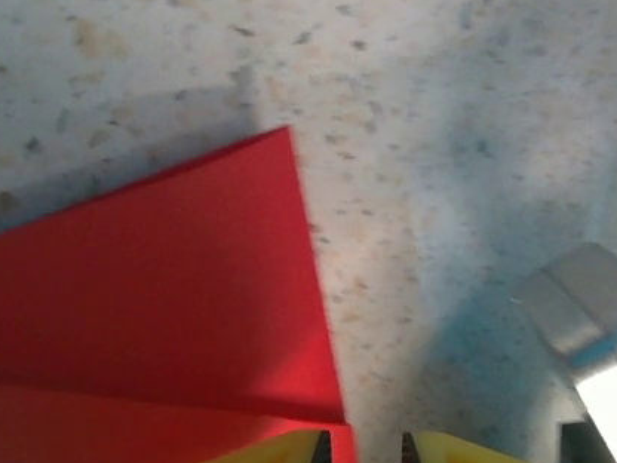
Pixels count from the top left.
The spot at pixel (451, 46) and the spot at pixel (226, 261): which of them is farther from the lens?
I think the spot at pixel (451, 46).
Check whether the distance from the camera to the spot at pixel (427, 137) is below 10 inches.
Yep
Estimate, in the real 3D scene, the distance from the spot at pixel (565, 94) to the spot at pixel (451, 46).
2.2 inches or so.
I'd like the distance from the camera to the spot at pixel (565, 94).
Its depth is about 6.6 inches.
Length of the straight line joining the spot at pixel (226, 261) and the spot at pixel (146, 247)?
Just about 0.6 inches.
